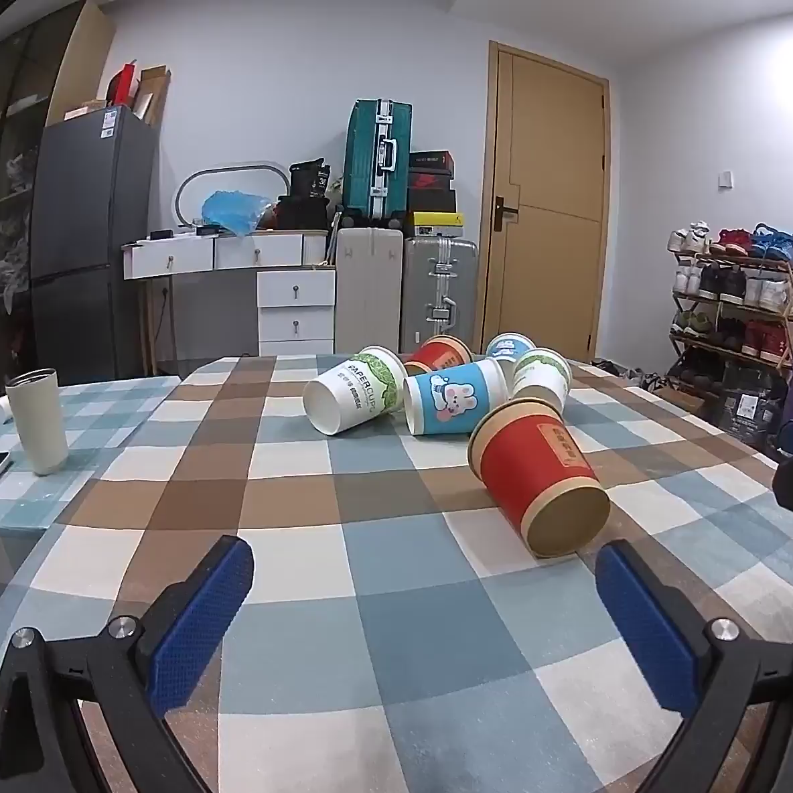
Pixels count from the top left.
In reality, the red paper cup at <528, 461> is 5.8 cm wide.
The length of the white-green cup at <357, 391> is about 10.2 cm.
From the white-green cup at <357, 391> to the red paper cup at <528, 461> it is 18.7 cm.
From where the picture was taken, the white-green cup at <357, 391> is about 36.4 cm away.
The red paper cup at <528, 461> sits 22.8 cm from the camera.
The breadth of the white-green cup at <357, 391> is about 5.8 cm.
